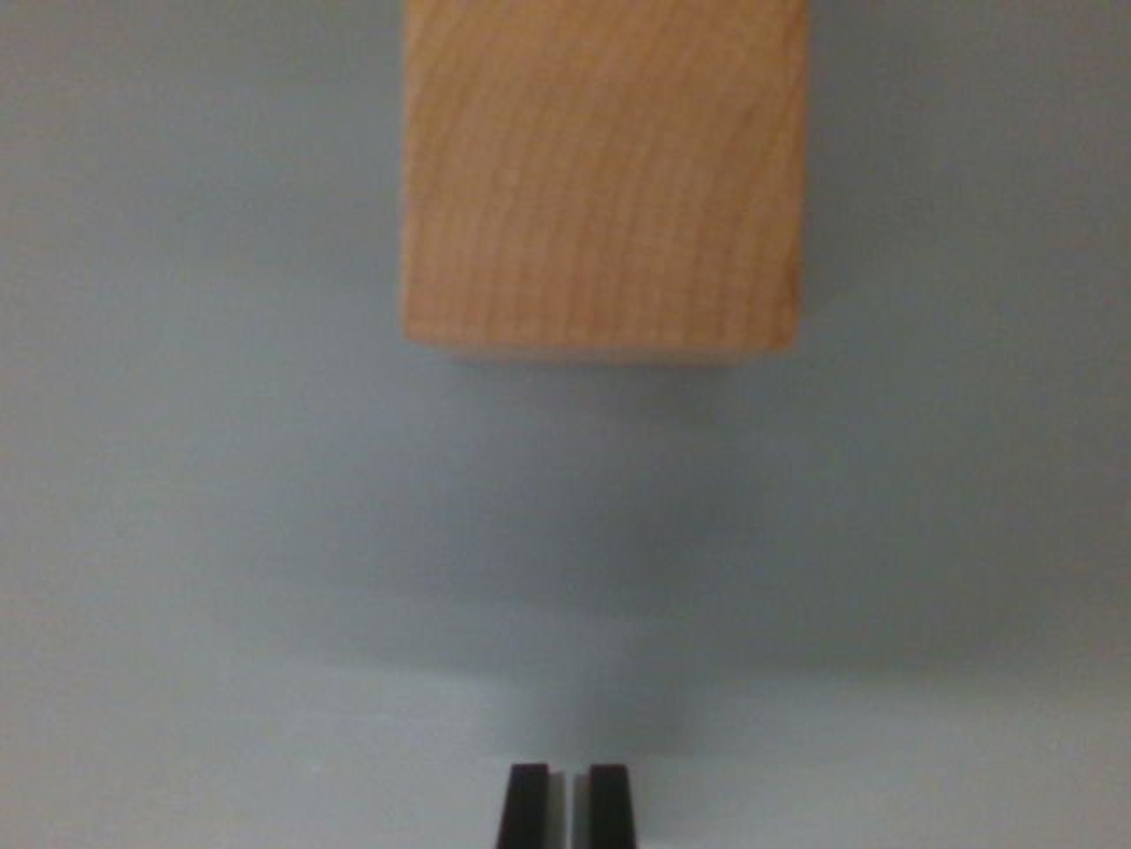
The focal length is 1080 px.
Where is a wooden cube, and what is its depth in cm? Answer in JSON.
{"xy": [607, 149], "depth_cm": 11.8}
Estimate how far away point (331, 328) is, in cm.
16.1
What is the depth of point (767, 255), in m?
0.118
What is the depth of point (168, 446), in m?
0.161
